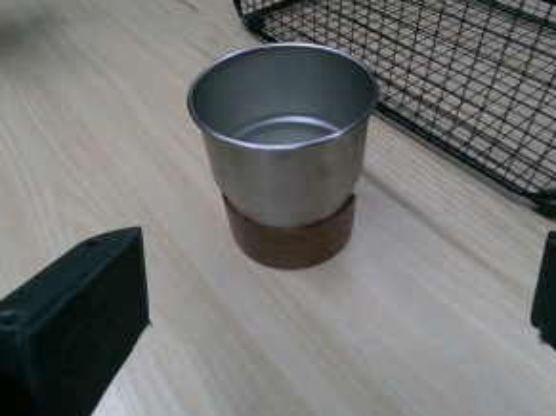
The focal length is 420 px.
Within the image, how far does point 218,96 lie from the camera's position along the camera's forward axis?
199 mm

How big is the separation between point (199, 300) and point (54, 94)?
0.774 feet

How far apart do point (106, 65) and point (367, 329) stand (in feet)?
1.023

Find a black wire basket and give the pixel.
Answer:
(503, 69)

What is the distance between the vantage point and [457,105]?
0.953ft

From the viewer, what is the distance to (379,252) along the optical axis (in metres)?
0.216

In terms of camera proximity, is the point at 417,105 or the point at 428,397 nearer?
the point at 428,397

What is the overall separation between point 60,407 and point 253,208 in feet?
0.408

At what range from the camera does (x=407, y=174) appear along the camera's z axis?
25.2 cm

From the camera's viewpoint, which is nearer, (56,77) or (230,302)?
(230,302)

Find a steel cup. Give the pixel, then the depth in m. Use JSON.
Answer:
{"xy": [285, 130], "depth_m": 0.230}

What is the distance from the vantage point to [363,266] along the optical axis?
21.1 cm

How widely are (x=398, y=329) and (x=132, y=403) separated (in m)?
0.119

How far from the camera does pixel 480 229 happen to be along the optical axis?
22.1cm

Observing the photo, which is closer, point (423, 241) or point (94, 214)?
point (423, 241)

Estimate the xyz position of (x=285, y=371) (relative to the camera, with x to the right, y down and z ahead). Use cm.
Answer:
(0.4, 7.1, 17.9)

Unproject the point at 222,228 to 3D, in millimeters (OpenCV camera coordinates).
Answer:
(-31, 11, 235)

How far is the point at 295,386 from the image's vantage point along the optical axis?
174 millimetres

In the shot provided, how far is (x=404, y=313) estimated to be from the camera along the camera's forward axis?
0.192 meters
